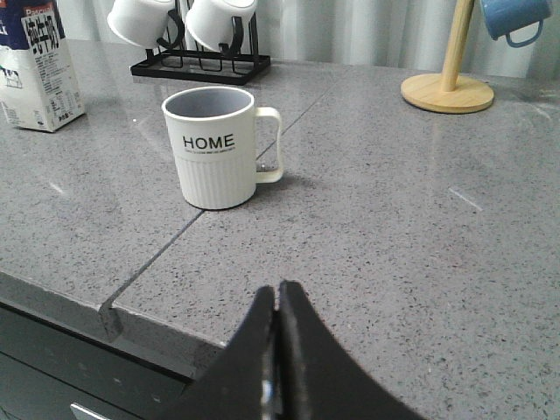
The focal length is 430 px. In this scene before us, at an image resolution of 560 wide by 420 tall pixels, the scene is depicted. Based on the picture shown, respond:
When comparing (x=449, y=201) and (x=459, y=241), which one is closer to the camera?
(x=459, y=241)

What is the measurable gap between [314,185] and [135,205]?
0.18 metres

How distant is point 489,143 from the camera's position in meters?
0.51

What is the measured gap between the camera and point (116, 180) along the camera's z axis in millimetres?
471

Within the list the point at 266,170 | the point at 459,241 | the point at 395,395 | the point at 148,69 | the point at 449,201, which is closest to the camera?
the point at 395,395

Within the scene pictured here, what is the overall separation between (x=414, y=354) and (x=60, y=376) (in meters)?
0.41

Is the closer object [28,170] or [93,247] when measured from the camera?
[93,247]

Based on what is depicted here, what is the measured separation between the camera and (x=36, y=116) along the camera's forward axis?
0.57 meters

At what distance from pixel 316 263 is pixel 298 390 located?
281 millimetres

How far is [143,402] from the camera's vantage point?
1.441 ft

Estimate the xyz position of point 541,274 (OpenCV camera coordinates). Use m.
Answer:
(0.201, 0.057, 0.331)

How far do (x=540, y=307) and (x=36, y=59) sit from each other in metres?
0.59

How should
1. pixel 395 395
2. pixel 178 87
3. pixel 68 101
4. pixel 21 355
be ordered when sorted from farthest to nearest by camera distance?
pixel 178 87, pixel 68 101, pixel 21 355, pixel 395 395

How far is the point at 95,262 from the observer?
361mm

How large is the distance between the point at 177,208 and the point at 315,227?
0.14 meters

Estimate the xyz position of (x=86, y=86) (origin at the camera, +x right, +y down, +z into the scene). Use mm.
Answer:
(-323, -192, 734)

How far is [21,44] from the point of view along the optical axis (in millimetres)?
514

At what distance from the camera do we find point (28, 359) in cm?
50.9

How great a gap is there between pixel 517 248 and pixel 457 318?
0.334 ft

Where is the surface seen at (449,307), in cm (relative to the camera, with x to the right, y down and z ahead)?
(12.2, 7.6, 30.7)

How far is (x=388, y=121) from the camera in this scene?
0.57 meters

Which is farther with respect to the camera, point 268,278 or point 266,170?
point 266,170

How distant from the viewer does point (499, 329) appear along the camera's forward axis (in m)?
0.29
